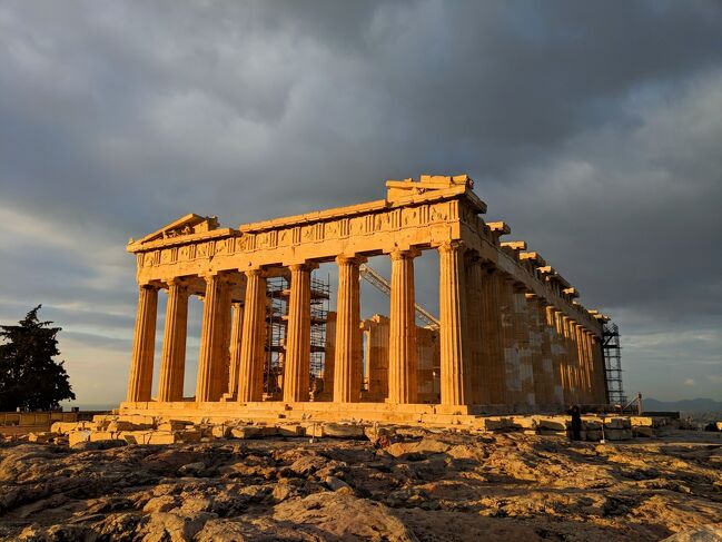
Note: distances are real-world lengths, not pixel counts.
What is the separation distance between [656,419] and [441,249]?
1319 cm

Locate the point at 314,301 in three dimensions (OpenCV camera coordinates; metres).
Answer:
(-3.71, 2.39, 44.90)

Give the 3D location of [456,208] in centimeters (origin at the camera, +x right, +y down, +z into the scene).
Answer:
(433, -282, 2558)

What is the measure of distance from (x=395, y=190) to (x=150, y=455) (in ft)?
62.6

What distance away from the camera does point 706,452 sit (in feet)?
53.7

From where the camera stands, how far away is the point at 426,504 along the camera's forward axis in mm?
8290

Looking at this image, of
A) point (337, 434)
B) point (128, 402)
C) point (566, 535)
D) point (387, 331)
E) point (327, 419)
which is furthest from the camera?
point (387, 331)

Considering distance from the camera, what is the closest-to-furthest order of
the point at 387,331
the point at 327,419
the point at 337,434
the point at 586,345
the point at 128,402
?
1. the point at 337,434
2. the point at 327,419
3. the point at 128,402
4. the point at 387,331
5. the point at 586,345

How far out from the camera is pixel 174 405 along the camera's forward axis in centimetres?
3193

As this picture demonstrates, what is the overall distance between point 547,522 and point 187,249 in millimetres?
31343

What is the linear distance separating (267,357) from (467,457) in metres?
31.7

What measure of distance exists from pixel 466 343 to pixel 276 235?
12.5 meters

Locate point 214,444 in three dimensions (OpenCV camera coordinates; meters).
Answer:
(-3.58, 4.23, 13.79)

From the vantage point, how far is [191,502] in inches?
292

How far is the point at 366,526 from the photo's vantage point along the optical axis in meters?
6.02

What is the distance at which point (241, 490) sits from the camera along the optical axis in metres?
8.35

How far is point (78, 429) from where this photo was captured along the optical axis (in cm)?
2291

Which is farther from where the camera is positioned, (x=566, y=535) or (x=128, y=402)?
(x=128, y=402)

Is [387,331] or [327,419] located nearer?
[327,419]

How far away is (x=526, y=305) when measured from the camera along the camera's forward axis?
1317 inches

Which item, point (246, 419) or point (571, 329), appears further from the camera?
point (571, 329)

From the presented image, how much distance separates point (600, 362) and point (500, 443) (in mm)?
47137

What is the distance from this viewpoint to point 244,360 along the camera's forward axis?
3123 cm
